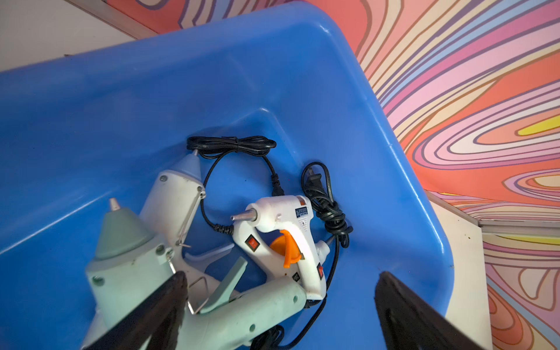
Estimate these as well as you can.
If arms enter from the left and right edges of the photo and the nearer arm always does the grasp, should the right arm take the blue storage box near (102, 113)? no
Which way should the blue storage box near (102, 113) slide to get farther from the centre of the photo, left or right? left
